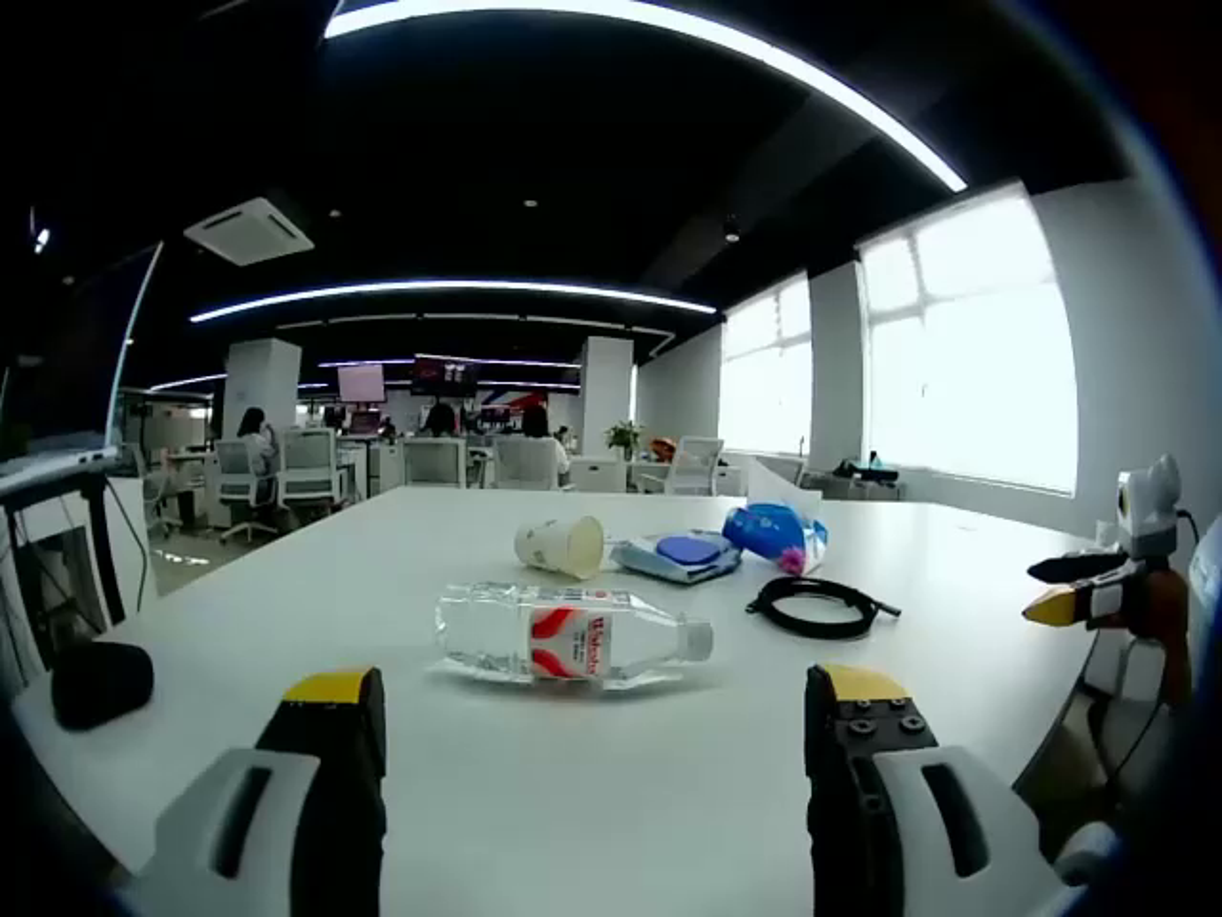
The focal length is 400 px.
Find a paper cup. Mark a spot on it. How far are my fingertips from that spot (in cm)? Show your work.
Where the fingertips would meet: pixel (596, 639), depth: about 12.4 cm
Paper cup: pixel (558, 545), depth: about 43.3 cm
Ahead = object depth - fingertip depth = 43.3 - 12.4 = 30.9 cm
Right of the fingertips: about -4.8 cm
Down from the fingertips: about 1.5 cm
Distance = sqrt(ahead^2 + right^2 + down^2) = sqrt(30.9^2 + (-4.8)^2 + 1.5^2) = 31.3 cm
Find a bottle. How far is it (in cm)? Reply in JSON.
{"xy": [510, 631], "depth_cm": 22.8}
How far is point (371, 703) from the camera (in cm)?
7.8
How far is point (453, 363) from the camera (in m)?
3.92
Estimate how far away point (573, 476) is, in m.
3.56
